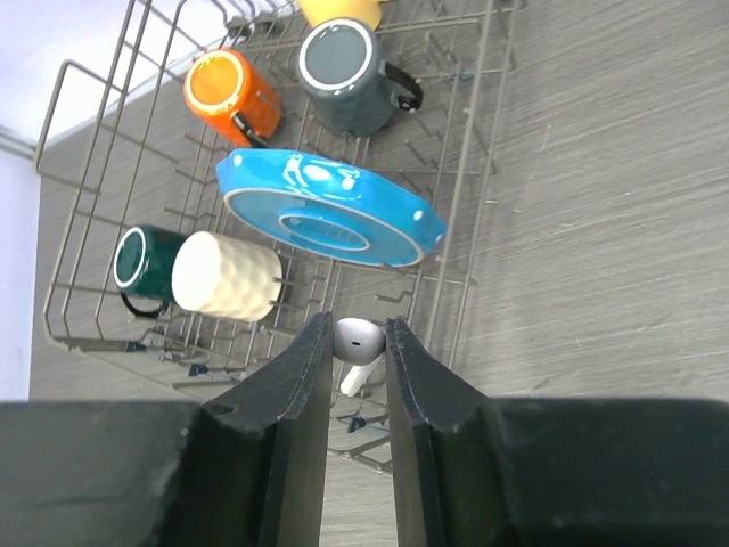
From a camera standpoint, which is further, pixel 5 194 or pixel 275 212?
pixel 5 194

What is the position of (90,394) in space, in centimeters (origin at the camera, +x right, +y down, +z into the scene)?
(-41.8, 18.5, 67.0)

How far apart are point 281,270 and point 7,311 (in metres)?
0.605

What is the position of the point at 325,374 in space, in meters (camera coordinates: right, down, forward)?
(-0.012, 0.029, 0.126)

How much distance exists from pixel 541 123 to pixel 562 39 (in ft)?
0.311

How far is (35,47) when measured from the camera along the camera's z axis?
2.237 ft

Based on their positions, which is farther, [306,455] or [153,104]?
[153,104]

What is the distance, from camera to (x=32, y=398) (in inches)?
28.68

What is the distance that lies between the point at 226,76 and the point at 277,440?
0.511 m

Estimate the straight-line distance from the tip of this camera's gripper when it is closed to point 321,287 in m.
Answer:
0.376

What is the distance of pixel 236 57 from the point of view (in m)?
0.491

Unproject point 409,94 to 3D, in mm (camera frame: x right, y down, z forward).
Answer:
(43, -178, 443)

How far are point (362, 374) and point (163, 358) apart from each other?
0.430 m

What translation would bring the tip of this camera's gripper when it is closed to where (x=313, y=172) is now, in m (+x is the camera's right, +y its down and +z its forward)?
(-0.031, -0.083, 0.141)

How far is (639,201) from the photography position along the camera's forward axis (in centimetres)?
40.3

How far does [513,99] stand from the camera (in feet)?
1.540

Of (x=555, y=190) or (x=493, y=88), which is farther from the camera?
(x=493, y=88)

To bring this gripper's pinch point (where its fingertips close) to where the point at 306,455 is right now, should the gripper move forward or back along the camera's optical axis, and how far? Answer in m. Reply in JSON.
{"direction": "back", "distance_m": 0.052}

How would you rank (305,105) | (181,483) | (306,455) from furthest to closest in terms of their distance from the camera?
1. (305,105)
2. (306,455)
3. (181,483)

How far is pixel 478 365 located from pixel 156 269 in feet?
1.176

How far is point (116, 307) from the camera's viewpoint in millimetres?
678

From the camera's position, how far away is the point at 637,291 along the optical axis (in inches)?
15.43

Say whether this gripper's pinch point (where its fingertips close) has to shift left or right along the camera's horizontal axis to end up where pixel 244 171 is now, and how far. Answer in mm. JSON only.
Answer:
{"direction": "left", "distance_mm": 82}

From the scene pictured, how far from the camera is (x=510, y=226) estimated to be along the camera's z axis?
1.470 feet

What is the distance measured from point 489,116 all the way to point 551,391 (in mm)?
286

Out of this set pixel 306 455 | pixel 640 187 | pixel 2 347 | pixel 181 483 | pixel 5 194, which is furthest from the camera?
pixel 5 194

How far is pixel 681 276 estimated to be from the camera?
38.0 centimetres
